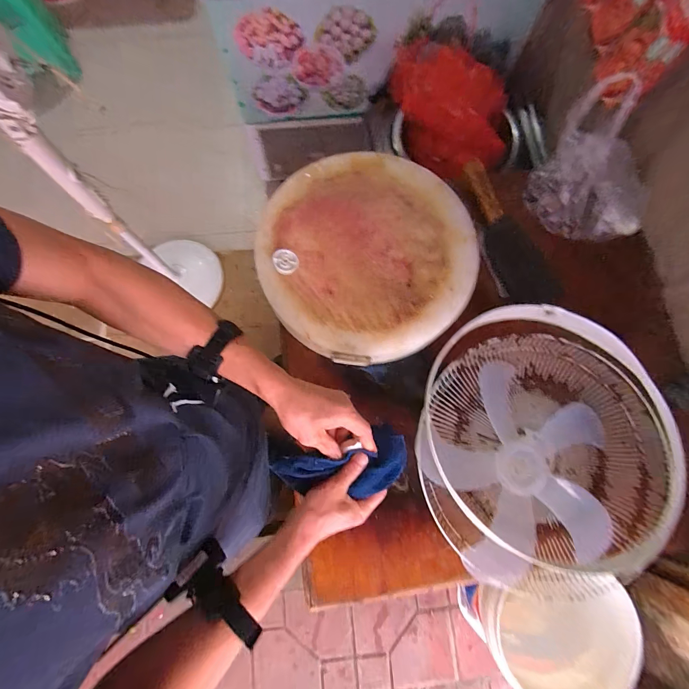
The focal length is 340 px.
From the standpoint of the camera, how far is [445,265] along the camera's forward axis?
2.117 feet

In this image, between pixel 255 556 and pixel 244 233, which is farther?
pixel 244 233

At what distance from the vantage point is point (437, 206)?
667mm

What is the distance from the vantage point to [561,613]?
0.86m

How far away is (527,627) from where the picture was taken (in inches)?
33.74

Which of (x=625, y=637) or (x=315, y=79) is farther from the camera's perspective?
(x=315, y=79)

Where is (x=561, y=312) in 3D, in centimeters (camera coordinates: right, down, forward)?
(42.6, -6.3, 67.1)

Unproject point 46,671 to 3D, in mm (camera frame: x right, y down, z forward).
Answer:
(-171, 188, 196)

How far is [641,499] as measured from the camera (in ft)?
1.97

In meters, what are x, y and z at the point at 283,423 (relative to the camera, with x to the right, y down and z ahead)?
(-0.072, 0.093, 0.404)

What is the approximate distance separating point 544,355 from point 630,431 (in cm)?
20.3

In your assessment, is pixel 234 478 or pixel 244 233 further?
pixel 244 233

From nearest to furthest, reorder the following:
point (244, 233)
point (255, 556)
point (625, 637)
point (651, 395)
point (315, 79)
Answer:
point (255, 556), point (651, 395), point (625, 637), point (315, 79), point (244, 233)

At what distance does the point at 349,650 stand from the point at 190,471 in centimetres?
98.2

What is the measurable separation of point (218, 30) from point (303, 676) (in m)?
1.85

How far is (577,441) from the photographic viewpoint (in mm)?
647

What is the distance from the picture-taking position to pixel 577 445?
0.65 metres

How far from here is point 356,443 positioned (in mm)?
458

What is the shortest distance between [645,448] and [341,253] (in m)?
0.66

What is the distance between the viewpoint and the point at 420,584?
23.21 inches

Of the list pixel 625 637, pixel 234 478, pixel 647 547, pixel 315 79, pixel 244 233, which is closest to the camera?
pixel 234 478

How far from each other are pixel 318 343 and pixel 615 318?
0.67 metres

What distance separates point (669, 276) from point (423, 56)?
924 millimetres
